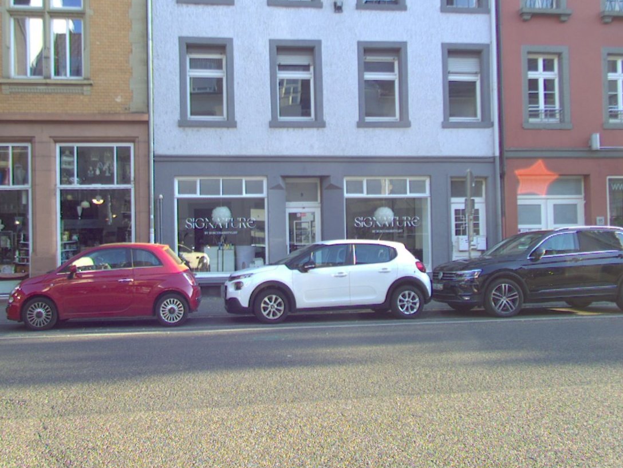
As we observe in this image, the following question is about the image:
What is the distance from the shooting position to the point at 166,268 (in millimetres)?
10012

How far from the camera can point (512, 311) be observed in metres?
10.9

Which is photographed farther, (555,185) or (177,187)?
(555,185)

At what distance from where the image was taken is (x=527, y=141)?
53.4 ft

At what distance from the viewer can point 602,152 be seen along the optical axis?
16.7m

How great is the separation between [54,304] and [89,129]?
219 inches

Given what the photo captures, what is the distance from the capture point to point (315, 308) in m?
10.4

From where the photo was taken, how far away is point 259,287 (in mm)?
10127

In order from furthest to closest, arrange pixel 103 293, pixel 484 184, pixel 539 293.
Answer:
pixel 484 184, pixel 539 293, pixel 103 293

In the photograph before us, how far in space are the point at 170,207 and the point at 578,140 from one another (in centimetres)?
1129

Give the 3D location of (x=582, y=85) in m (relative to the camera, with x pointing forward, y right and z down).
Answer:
(16.72, 7.43, -4.01)

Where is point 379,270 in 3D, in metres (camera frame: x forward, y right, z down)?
(10.65, 1.22, 0.65)

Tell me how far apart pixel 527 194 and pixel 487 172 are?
1.44m

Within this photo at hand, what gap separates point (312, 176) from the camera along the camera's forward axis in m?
15.2

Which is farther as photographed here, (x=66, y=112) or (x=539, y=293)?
(x=66, y=112)

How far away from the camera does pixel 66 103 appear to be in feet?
43.9

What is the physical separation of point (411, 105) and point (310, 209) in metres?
3.79

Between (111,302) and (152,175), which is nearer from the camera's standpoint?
(111,302)

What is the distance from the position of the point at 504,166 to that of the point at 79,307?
11572mm

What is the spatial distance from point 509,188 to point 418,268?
21.2 ft

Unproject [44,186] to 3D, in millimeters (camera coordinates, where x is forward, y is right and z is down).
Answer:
(13264, -6493, -1120)

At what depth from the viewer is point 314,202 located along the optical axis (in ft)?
50.5

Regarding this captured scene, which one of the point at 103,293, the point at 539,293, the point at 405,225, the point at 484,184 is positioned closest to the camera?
the point at 103,293
